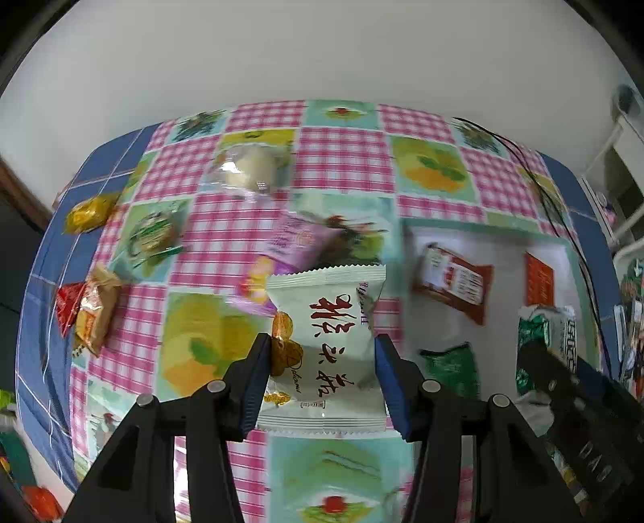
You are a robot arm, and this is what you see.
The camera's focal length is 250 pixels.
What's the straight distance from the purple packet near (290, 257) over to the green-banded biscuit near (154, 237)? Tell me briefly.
Around 0.167 m, point to point.

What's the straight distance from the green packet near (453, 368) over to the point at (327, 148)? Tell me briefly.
Around 0.294 m, point to point.

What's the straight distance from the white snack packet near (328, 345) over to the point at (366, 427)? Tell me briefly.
Around 0.048 m, point to point.

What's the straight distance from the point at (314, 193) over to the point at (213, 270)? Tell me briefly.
Around 0.141 m, point to point.

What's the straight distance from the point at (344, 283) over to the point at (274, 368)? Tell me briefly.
Around 0.054 m, point to point.

